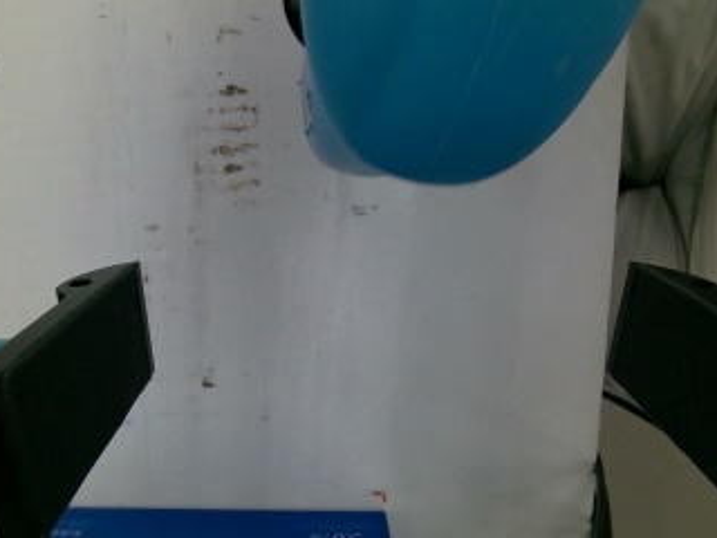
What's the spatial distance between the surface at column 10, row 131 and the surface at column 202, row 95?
I get 0.116 m.

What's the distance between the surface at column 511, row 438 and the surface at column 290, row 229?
I get 0.199 m.

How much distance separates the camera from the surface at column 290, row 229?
It's 0.296 m away.

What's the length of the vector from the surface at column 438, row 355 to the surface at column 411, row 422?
Looks like 0.048 m.

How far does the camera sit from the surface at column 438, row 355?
Approximately 0.314 m.

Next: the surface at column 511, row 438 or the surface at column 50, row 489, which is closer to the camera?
Should be the surface at column 50, row 489.

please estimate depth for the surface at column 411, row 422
Roughly 0.317 m.

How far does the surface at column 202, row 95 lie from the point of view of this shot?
Around 0.283 m.

